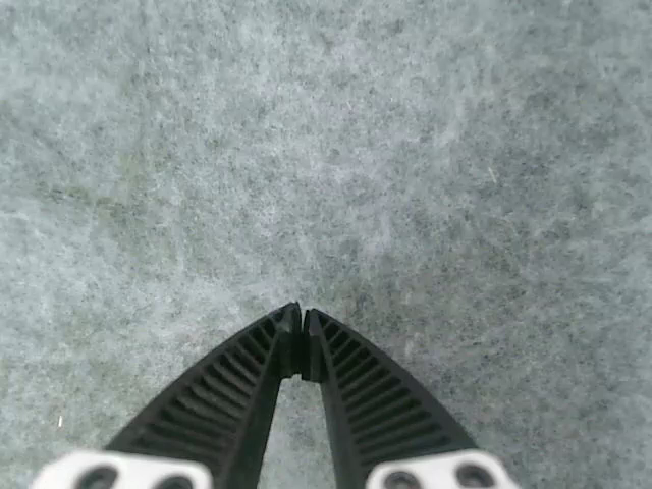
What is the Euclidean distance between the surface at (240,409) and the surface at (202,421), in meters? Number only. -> 0.008
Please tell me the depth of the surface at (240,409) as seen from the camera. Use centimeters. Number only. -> 9.2
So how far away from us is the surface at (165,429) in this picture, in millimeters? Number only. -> 86
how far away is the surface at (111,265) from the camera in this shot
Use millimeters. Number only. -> 146
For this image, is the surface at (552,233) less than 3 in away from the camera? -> no
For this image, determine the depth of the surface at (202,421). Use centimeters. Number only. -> 8.8
